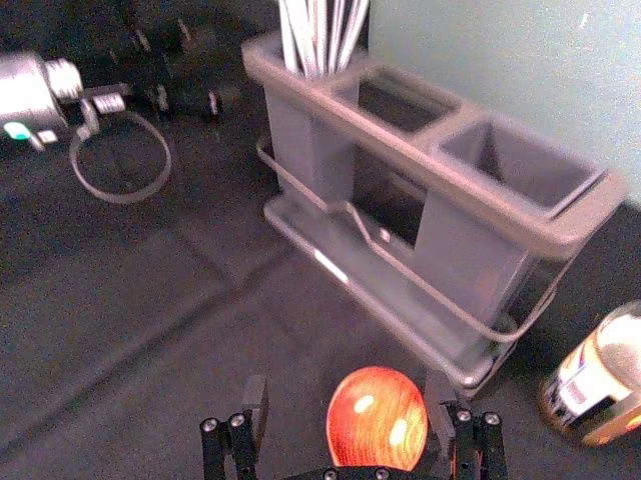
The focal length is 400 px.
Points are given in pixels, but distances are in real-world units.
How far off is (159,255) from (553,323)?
33.8 cm

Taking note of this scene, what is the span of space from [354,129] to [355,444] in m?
0.18

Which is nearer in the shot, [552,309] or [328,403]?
[328,403]

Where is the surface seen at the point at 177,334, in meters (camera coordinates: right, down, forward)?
(-0.112, 0.074, 0.309)

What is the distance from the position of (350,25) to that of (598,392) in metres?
0.25

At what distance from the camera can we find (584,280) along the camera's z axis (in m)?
0.33

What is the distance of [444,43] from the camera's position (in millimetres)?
772

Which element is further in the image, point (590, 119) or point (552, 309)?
point (590, 119)

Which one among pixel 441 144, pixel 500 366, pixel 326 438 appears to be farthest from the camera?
pixel 500 366

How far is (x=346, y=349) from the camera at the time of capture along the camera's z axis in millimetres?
298

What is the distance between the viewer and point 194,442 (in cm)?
26.0

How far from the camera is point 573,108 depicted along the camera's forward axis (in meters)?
0.66

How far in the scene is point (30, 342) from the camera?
1.017 ft

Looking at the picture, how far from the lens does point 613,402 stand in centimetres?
20.1

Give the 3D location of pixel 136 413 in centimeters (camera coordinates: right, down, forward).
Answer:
(-12.8, 12.1, 27.3)

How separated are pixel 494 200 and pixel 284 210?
23.6 cm

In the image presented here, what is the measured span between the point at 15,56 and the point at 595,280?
0.50 m

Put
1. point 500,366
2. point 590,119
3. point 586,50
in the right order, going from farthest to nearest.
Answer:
point 590,119 → point 586,50 → point 500,366

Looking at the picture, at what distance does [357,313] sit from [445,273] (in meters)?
0.10

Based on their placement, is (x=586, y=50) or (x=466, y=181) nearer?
(x=466, y=181)

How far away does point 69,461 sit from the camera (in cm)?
25.5

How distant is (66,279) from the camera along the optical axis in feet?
1.14

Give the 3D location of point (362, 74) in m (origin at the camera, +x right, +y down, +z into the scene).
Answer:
(0.026, -0.101, 0.238)
